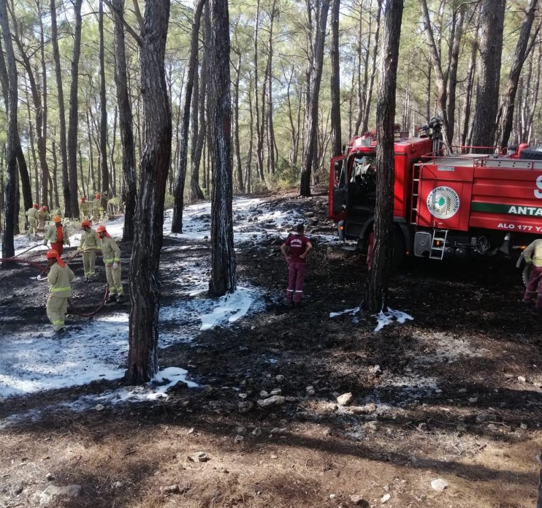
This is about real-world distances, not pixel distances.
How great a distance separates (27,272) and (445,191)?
10.2m

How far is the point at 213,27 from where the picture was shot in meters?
7.49

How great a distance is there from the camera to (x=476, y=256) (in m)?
8.69

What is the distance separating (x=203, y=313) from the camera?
801 centimetres

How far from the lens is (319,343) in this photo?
6520 mm

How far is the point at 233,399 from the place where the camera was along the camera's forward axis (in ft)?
16.2

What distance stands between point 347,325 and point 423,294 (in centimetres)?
210

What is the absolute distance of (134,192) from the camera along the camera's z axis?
13031 millimetres

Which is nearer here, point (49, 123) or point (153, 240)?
point (153, 240)

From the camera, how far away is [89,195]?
120 feet

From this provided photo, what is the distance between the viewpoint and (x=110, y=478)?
3.60m

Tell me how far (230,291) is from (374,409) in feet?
14.3

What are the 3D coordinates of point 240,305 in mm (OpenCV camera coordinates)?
(-570, 958, 8234)

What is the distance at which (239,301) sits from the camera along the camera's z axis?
27.5ft

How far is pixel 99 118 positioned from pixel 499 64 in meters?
29.5

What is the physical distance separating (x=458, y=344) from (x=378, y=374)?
1.52 meters

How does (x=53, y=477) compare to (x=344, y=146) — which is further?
(x=344, y=146)

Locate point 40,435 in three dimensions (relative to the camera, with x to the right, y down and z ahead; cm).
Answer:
(-222, 175, 427)

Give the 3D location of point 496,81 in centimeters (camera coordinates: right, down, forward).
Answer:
(565, -432, 1110)

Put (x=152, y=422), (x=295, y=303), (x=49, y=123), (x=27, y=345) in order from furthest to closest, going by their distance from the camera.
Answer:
(x=49, y=123) → (x=295, y=303) → (x=27, y=345) → (x=152, y=422)

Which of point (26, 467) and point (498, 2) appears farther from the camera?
point (498, 2)

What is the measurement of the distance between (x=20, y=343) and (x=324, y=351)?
472 centimetres

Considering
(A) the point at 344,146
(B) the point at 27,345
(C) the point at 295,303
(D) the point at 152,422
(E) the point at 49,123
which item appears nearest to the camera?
(D) the point at 152,422
